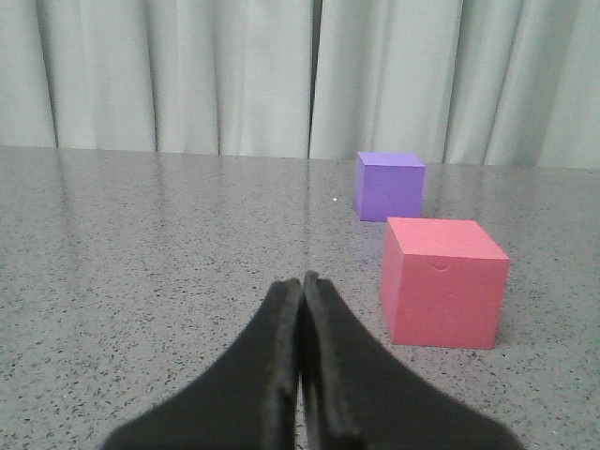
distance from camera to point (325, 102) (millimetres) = 700
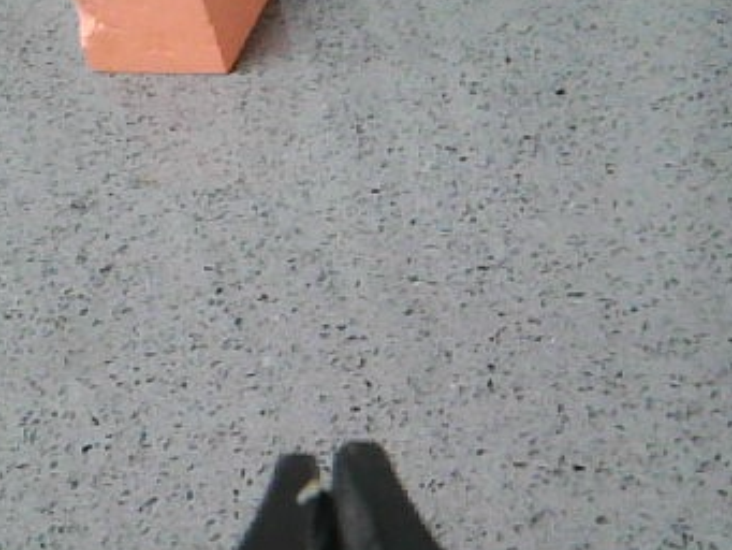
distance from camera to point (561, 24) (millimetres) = 383
